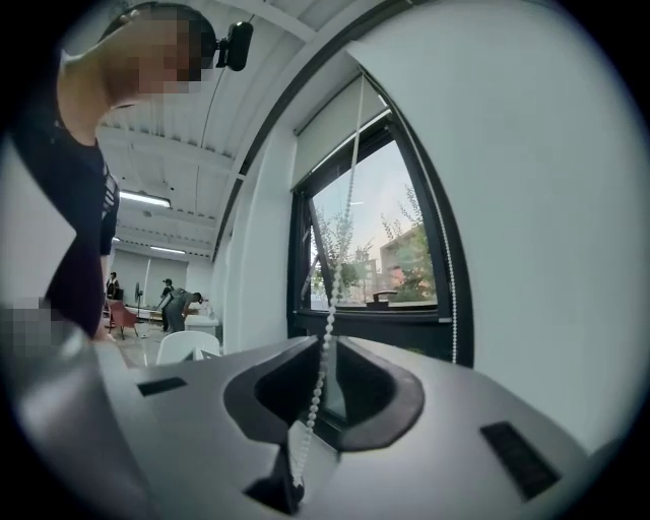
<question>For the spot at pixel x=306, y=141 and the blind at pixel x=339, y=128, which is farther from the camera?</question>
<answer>spot at pixel x=306, y=141</answer>
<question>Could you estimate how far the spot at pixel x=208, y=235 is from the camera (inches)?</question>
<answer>136.2</answer>
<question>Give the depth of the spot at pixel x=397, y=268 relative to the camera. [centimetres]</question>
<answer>62.7</answer>
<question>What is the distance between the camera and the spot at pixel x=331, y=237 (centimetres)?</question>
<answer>89.4</answer>
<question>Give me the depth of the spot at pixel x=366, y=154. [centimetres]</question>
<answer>66.6</answer>
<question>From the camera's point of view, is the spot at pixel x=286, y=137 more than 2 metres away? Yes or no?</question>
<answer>No</answer>
